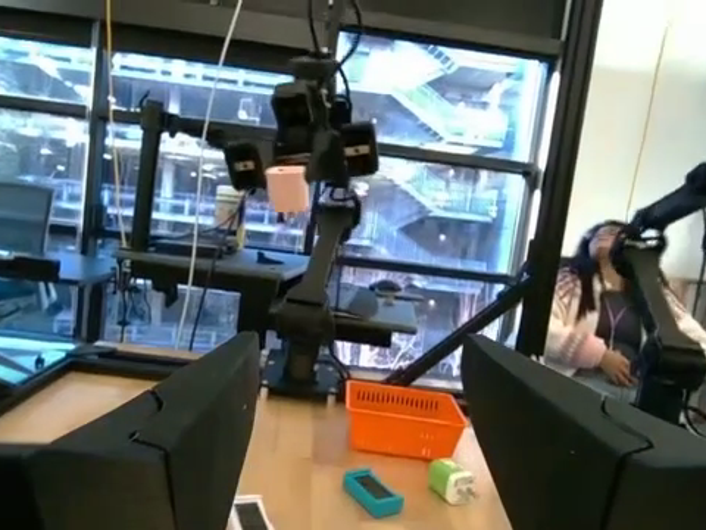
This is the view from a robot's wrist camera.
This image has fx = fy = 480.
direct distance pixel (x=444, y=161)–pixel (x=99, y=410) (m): 3.51
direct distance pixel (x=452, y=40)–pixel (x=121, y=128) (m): 2.57
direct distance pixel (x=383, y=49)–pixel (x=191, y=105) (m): 1.51
